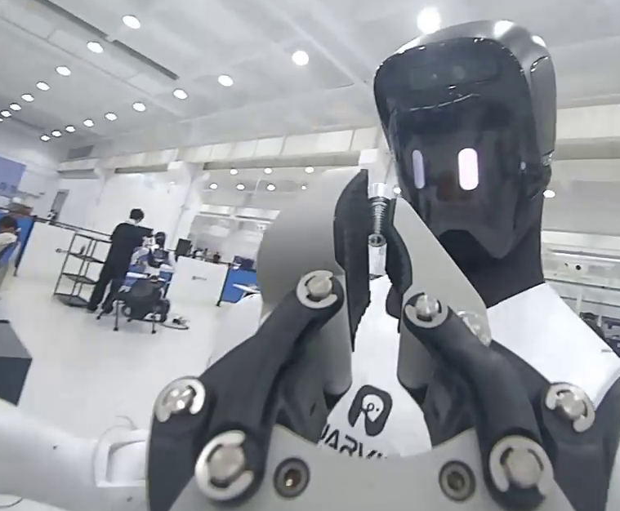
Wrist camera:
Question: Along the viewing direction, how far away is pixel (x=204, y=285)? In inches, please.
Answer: about 273.6 in

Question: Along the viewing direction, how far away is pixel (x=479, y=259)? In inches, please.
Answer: about 14.4 in

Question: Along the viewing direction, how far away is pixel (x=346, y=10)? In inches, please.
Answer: about 149.2 in

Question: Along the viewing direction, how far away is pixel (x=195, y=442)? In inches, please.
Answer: about 2.9 in

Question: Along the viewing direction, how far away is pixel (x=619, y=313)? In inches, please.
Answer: about 212.5 in

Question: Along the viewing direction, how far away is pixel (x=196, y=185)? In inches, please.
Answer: about 286.9 in

